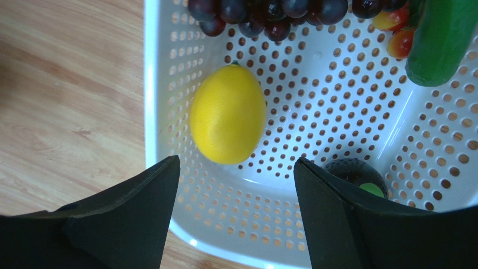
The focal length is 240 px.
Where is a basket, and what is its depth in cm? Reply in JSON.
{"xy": [349, 111], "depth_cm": 23.5}
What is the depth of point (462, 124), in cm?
18.0
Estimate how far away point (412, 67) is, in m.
0.170
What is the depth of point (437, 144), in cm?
19.7
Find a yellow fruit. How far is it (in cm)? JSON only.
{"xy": [228, 107], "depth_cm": 18.2}
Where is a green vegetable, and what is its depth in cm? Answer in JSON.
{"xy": [447, 25], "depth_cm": 14.1}
